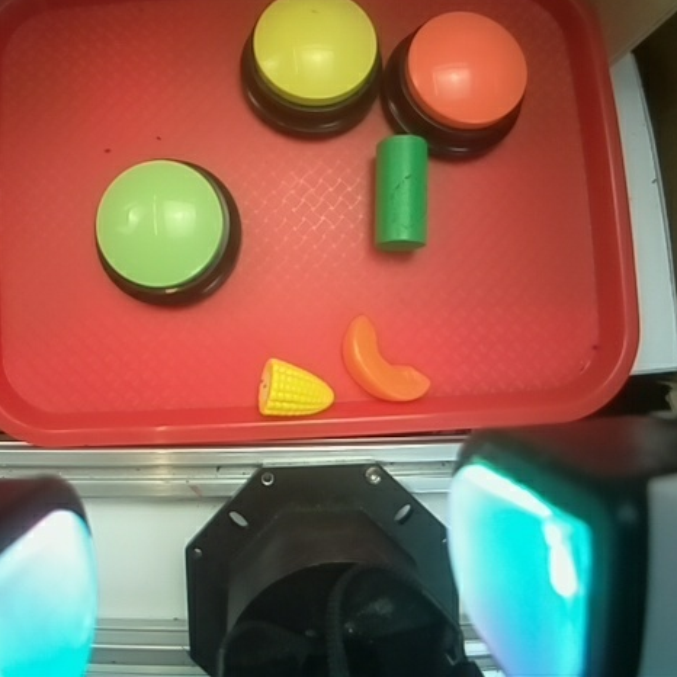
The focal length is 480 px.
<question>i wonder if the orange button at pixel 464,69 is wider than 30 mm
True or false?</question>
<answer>true</answer>
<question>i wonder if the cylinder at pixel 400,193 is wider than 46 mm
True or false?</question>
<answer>false</answer>
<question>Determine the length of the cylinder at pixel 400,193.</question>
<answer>67 mm</answer>
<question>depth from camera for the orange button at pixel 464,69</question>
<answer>268 mm</answer>
